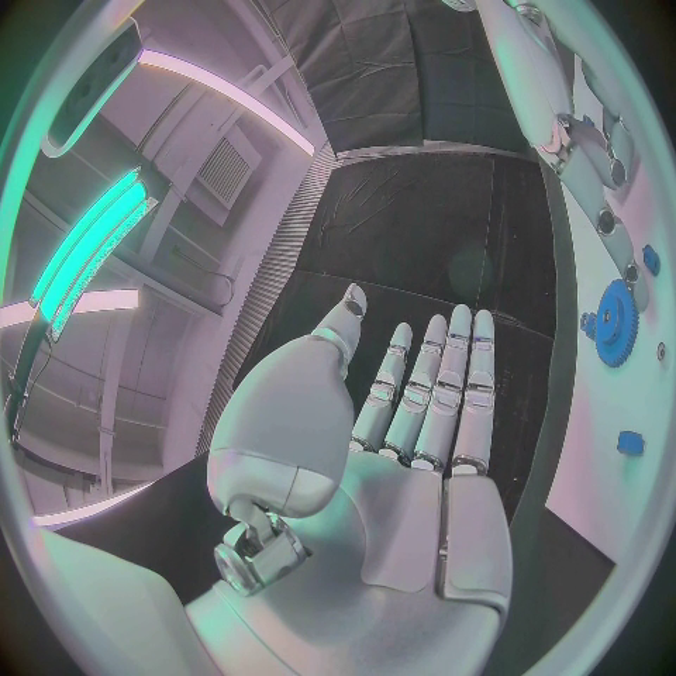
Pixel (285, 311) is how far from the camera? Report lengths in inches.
42.1 in
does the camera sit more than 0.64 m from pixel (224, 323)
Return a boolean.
True
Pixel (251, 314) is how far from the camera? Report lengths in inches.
50.2 in
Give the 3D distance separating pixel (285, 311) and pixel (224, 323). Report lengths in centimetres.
77.7 cm
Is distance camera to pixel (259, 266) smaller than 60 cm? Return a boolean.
False
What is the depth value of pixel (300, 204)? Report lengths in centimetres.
133.7 cm
